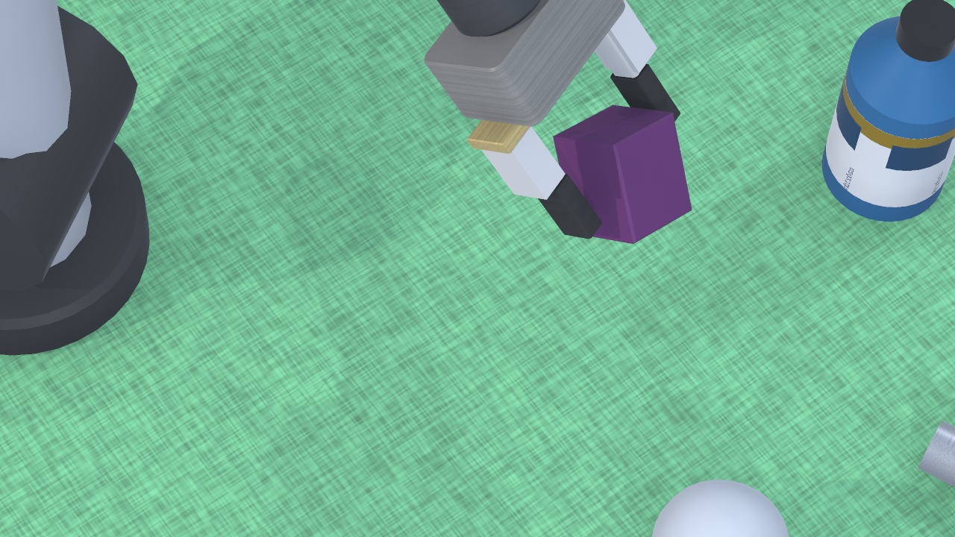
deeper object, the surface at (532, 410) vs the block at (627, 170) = the surface at (532, 410)
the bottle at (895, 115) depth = 1.28 m
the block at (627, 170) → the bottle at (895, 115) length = 0.27 m
